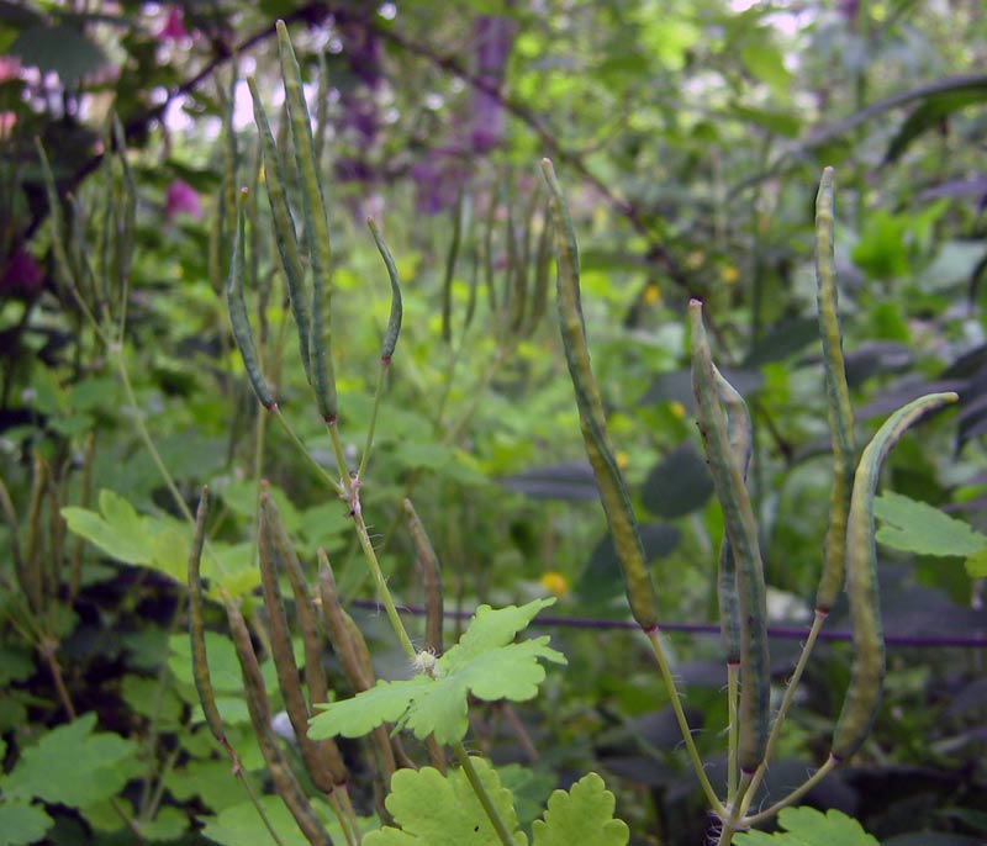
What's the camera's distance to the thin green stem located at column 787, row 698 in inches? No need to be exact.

6

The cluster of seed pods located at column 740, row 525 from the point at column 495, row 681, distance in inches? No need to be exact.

1

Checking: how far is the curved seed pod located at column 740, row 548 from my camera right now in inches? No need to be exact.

6

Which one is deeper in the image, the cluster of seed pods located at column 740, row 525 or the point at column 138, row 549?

point at column 138, row 549

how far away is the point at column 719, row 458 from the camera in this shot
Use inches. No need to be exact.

6

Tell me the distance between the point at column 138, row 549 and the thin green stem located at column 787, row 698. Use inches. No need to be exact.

4

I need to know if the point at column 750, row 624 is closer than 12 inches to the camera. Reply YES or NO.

YES

